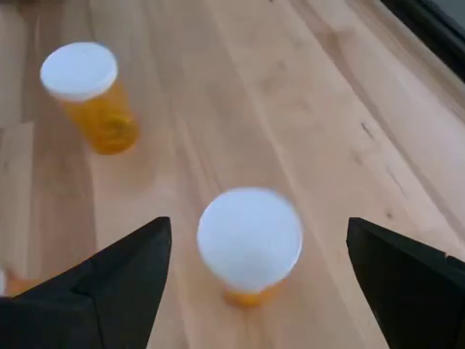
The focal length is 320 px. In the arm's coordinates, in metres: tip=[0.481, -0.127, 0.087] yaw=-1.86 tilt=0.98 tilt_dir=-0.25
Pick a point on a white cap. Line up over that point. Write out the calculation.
White cap: at (249, 237)
Spot straight below the gripper: (263, 253)
Error right in the image ≈ -0.005 m
Error up in the image ≈ 0.007 m
Image right, in the arm's axes = (cos(yaw), sin(yaw)) = (cos(-1.86), sin(-1.86)) = (-0.285, -0.958)
Image up, in the arm's axes = (-sin(yaw), cos(yaw)) = (0.958, -0.285)
Move = error right × image right + error up × image up = -0.005 × (-0.285, -0.958) + 0.007 × (0.958, -0.285) = (0.008, 0.003) m
New position = tip + move = (0.481, -0.127) + (0.008, 0.003) = (0.489, -0.124) m
Distance to move = √(0.008² + 0.003²) = 0.009 m
Lined up already (within 0.02 m)? 0.009 < 0.02, so yes
